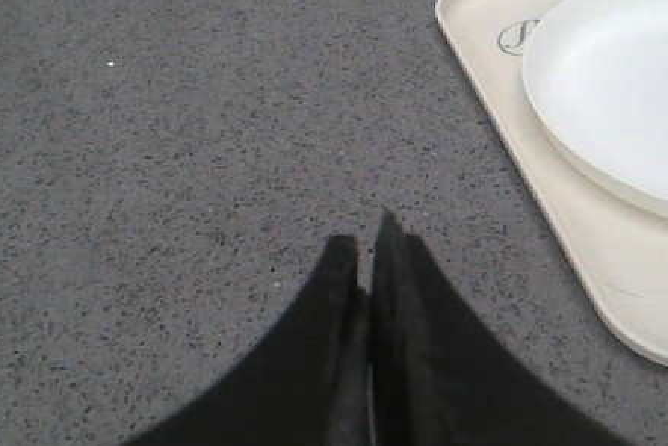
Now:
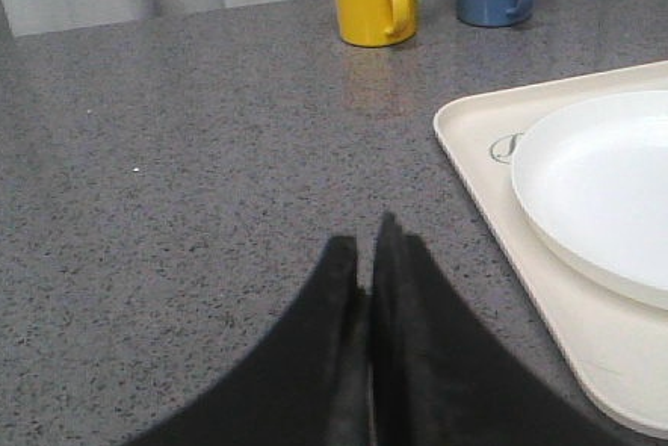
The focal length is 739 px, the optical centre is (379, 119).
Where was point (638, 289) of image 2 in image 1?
[661, 204]
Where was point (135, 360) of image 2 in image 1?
[120, 283]
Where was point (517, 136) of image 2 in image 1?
[528, 24]
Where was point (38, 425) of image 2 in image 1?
[20, 356]
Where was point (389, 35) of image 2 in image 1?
out of view
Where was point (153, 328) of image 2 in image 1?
[138, 247]
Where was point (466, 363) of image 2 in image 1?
on the gripper
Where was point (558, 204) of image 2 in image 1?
[572, 103]
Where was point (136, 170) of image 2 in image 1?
[111, 64]
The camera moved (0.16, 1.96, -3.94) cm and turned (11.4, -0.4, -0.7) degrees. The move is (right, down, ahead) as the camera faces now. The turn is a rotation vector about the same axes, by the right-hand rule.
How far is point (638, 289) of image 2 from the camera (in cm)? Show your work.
In image 1: (661, 204)
Lens distortion: small
Without the rotation = (661, 204) rotated by (-11.4, 0.4, 0.7) degrees = (678, 363)
Shift in y = 363 - 289 = 74 px
Pixels from centre = 363 - 119 = 244 px
Depth = (focal length * move down - pixels from centre * move ahead) / shift = (739 * 1.96 - 244 * (-3.94)) / 74 = (1448.44 - (-961.36)) / 74 = 2409.8 / 74 = 32.6 cm
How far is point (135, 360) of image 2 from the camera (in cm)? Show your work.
In image 1: (120, 283)
Lens distortion: small
Without the rotation = (120, 283) rotated by (-11.4, 0.4, 0.7) degrees = (106, 443)
Shift in y = 443 - 360 = 83 px
Pixels from centre = 443 - 119 = 324 px
Depth = (focal length * move down - pixels from centre * move ahead) / shift = (739 * 1.96 - 324 * (-3.94)) / 83 = (1448.44 - (-1276.56)) / 83 = 2725 / 83 = 32.8 cm
